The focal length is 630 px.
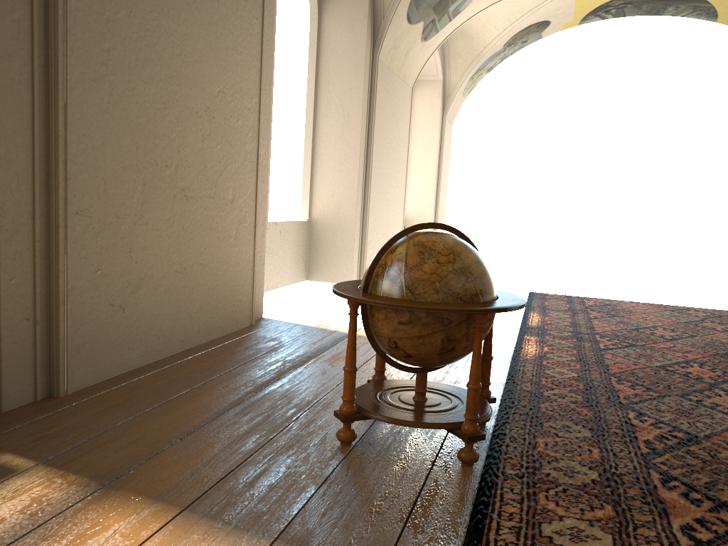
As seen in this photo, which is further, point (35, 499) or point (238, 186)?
point (238, 186)

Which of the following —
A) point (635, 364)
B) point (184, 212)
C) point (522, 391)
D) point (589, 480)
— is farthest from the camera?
point (635, 364)

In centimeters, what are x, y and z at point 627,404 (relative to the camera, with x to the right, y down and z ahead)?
(218, 98, 521)

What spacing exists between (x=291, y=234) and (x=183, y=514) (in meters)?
8.28

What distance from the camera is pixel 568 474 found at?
372 centimetres

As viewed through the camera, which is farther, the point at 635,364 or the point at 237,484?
the point at 635,364

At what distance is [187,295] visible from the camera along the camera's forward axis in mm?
6142

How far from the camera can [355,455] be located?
388 cm

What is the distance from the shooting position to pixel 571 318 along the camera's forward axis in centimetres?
927

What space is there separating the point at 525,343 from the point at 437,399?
3362mm

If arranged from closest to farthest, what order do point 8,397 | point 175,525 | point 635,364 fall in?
point 175,525, point 8,397, point 635,364

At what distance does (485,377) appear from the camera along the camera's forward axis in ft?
14.8

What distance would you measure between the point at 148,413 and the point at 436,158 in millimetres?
15666

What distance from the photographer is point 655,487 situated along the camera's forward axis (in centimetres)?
362

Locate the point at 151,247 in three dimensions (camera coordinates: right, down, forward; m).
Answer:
(-1.86, -0.33, 5.51)

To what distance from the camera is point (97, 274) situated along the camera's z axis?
192 inches

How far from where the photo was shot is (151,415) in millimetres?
4352

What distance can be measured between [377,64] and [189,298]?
7.14 m

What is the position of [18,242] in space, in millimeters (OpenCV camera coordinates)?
(-2320, -292, 4228)

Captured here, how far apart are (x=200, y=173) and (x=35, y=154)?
1999 mm

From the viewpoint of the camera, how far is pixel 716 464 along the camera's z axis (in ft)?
13.2

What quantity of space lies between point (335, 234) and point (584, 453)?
816 cm
